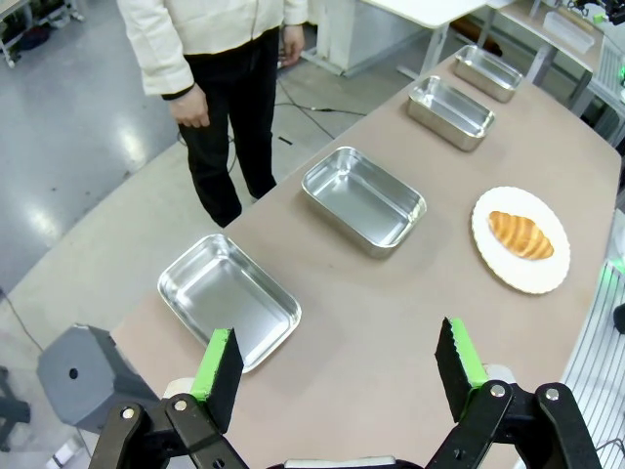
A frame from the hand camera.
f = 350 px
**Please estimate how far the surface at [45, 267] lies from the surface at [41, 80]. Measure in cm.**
approximately 201.2 cm

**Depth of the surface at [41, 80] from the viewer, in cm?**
approximately 223.5 cm

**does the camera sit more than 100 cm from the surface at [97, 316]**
yes

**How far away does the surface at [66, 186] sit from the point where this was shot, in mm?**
approximately 1693 mm

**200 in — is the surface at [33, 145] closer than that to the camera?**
yes

